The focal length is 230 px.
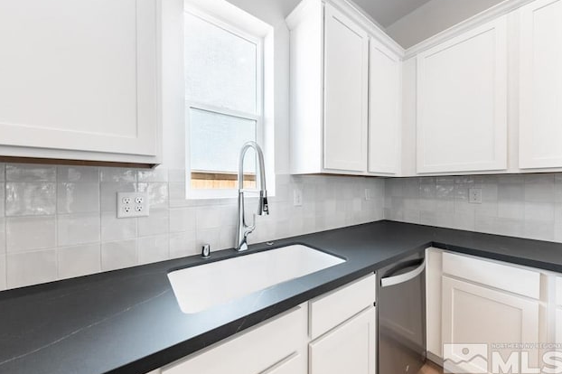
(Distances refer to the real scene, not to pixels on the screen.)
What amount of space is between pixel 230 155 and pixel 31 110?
0.91 metres

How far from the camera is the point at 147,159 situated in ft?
2.61

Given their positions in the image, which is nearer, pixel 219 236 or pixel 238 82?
pixel 219 236

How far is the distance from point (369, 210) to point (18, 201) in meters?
2.25

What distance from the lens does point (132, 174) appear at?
1002 mm

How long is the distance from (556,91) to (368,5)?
149 centimetres

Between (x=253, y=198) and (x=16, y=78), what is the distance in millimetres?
1004

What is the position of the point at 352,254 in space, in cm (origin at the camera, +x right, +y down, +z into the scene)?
(37, 34, 120)

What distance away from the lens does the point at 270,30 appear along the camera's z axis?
4.90 ft

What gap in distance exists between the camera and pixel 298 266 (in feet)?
4.59

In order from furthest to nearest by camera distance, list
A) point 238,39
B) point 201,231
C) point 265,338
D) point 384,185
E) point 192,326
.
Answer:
1. point 384,185
2. point 238,39
3. point 201,231
4. point 265,338
5. point 192,326

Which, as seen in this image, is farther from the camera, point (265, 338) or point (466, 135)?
point (466, 135)

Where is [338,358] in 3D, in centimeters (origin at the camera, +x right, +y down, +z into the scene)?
(23, 68, 93)

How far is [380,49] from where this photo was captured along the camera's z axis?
1.69 metres

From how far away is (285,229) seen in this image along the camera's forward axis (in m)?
1.55

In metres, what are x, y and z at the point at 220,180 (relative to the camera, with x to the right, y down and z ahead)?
(-0.36, -0.04, 1.40)

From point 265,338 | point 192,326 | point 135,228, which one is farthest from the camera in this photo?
point 135,228

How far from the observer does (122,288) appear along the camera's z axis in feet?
2.65

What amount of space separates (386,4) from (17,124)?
2.57m

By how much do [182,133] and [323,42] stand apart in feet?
3.08

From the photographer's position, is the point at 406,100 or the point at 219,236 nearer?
the point at 219,236

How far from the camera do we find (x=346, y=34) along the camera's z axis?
1454mm

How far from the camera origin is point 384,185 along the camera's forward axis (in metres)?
2.38
